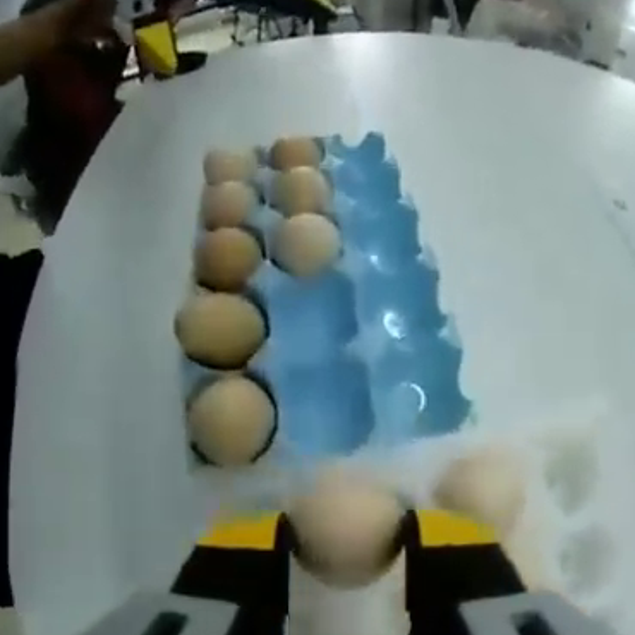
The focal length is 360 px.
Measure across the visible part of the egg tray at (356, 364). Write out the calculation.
True span ~ 10.0 cm
Opposite edges: (261, 309), (438, 276)
Span in the image = sqrt((438 - 261)**2 + (309 - 276)**2) = 180 px
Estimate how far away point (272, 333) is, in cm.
18.3
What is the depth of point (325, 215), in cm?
21.0
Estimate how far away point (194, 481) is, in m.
0.15
